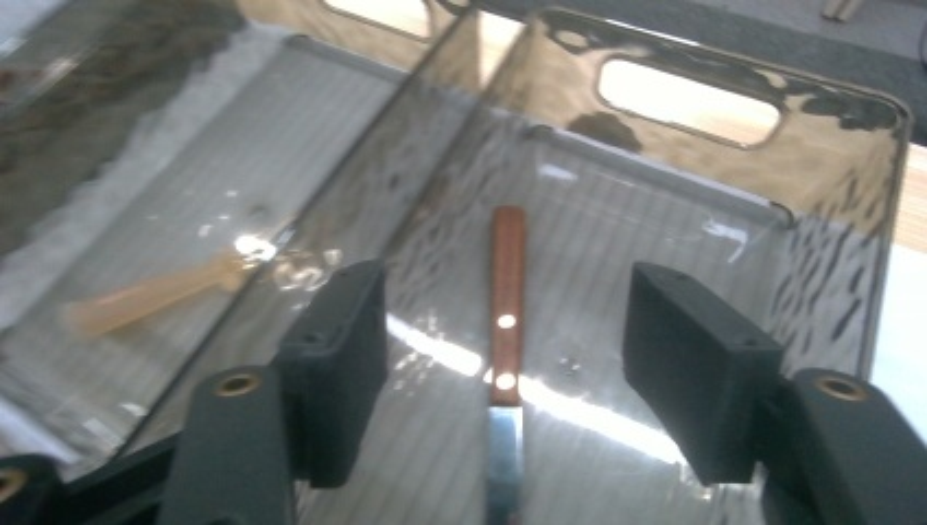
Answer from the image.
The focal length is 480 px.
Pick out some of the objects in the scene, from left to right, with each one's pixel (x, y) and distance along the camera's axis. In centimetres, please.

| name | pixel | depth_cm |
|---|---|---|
| clear plastic bin | [145, 138] | 26.6 |
| knife with brown handle | [501, 504] | 18.9 |
| clear plastic bin | [792, 226] | 23.8 |

